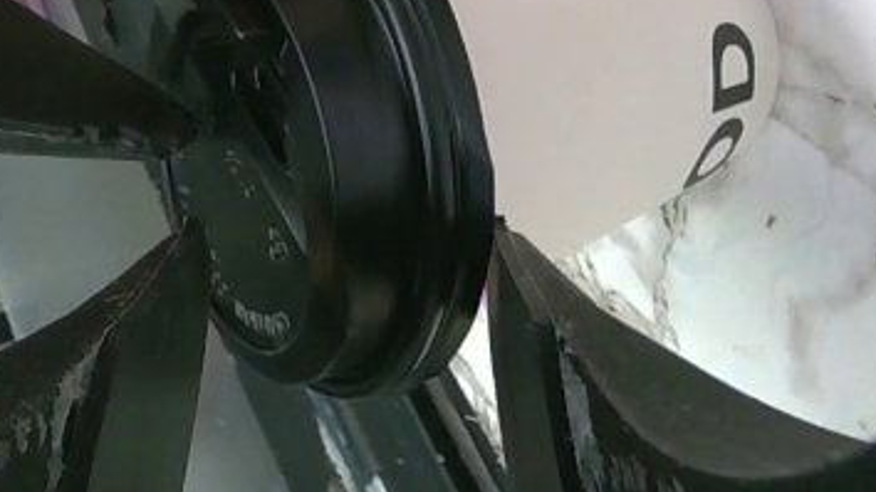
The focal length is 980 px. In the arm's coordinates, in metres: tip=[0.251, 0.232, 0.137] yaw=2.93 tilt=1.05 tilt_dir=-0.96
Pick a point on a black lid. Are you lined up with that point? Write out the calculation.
Black lid: at (337, 181)
Where the gripper would land if lowered vertically: (555, 194)
Error right in the image ≈ 0.004 m
Error up in the image ≈ 0.013 m
Image right, in the arm's axes = (cos(yaw), sin(yaw)) = (cos(2.93), sin(2.93)) = (-0.978, 0.210)
Image up, in the arm's axes = (-sin(yaw), cos(yaw)) = (-0.210, -0.978)
Move = error right * image right + error up * image up = 0.004 * (-0.978, 0.210) + 0.013 * (-0.210, -0.978) = (-0.007, -0.012) m
New position = tip + move = (0.251, 0.232) + (-0.007, -0.012) = (0.244, 0.220) m
Distance to move = sqrt((-0.007)^2 + (-0.012)^2) = 0.014 m
Lined up (within 0.02 m)? 0.014 < 0.02, so yes
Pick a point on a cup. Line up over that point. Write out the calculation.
Cup: at (622, 53)
Where the gripper would land if lowered vertically: (555, 194)
Error right in the image ≈ 0.000 m
Error up in the image ≈ 0.025 m
Image right, in the arm's axes = (cos(yaw), sin(yaw)) = (cos(2.93), sin(2.93)) = (-0.978, 0.210)
Image up, in the arm's axes = (-sin(yaw), cos(yaw)) = (-0.210, -0.978)
Move = error right * image right + error up * image up = 0.000 * (-0.978, 0.210) + 0.025 * (-0.210, -0.978) = (-0.005, -0.024) m
New position = tip + move = (0.251, 0.232) + (-0.005, -0.024) = (0.246, 0.208) m
Distance to move = sqrt((-0.005)^2 + (-0.024)^2) = 0.025 m
Lined up before moving (within 0.02 m)? 0.025 >= 0.02, so no
